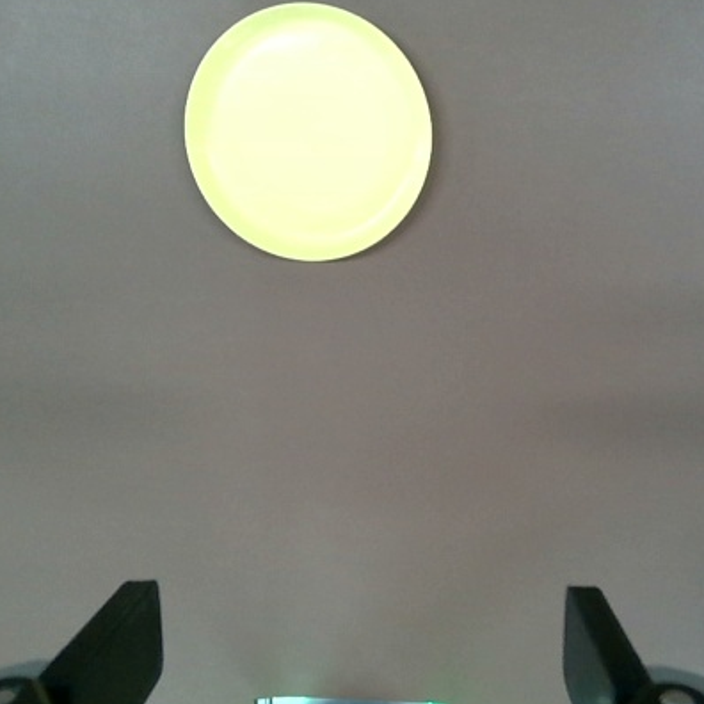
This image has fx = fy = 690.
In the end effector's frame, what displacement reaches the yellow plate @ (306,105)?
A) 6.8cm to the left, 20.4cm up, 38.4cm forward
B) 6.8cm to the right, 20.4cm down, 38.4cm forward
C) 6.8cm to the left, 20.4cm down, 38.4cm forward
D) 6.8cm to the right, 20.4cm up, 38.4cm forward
A) 6.8cm to the left, 20.4cm up, 38.4cm forward
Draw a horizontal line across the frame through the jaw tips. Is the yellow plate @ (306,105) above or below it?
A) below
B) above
B) above
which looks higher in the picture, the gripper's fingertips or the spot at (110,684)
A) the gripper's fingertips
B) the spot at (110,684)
A) the gripper's fingertips
